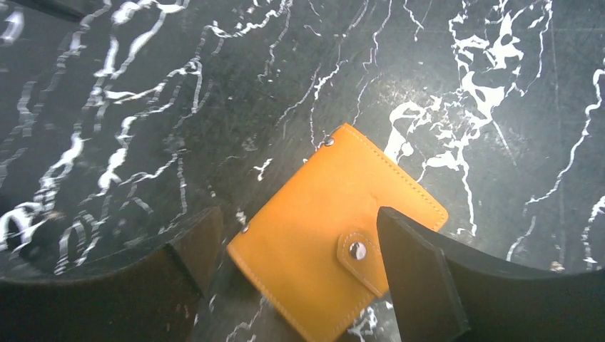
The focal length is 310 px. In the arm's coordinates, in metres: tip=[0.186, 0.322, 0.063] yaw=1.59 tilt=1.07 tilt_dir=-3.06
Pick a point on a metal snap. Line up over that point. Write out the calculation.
Metal snap: at (358, 251)
Spot straight below the gripper: (304, 216)
Error right in the image ≈ 0.030 m
Error up in the image ≈ -0.020 m
Image right, in the arm's axes = (cos(yaw), sin(yaw)) = (cos(1.59), sin(1.59)) = (-0.019, 1.000)
Image up, in the arm's axes = (-sin(yaw), cos(yaw)) = (-1.000, -0.019)
Move = error right × image right + error up × image up = 0.030 × (-0.019, 1.000) + (-0.020) × (-1.000, -0.019) = (0.019, 0.030) m
Target = tip + move = (0.186, 0.322) + (0.019, 0.030) = (0.205, 0.352) m
Distance to move = √(0.019² + 0.030²) = 0.036 m
Already lined up (within 0.02 m)? 0.036 ≥ 0.02, so no
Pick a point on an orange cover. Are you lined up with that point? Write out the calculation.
Orange cover: at (318, 284)
Spot straight below the gripper: (304, 216)
Error right in the image ≈ 0.007 m
Error up in the image ≈ -0.037 m
Image right, in the arm's axes = (cos(yaw), sin(yaw)) = (cos(1.59), sin(1.59)) = (-0.019, 1.000)
Image up, in the arm's axes = (-sin(yaw), cos(yaw)) = (-1.000, -0.019)
Move = error right × image right + error up × image up = 0.007 × (-0.019, 1.000) + (-0.037) × (-1.000, -0.019) = (0.037, 0.008) m
Target = tip + move = (0.186, 0.322) + (0.037, 0.008) = (0.223, 0.330) m
Distance to move = √(0.037² + 0.008²) = 0.038 m
Lined up (within 0.02 m)? 0.038 ≥ 0.02, so no
